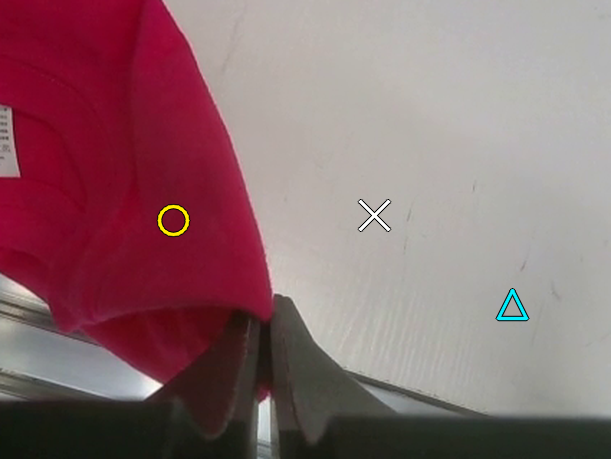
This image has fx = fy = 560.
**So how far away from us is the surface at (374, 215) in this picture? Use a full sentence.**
The distance between the lens and the surface at (374, 215) is 30.2cm.

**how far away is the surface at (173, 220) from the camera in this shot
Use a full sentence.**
In camera coordinates, the surface at (173, 220) has a depth of 18.2cm.

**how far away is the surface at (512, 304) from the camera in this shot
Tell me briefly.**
The depth at the surface at (512, 304) is 33.1cm.

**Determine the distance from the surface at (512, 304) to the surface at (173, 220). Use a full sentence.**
Going straight from the surface at (512, 304) to the surface at (173, 220) covers 22.5cm.

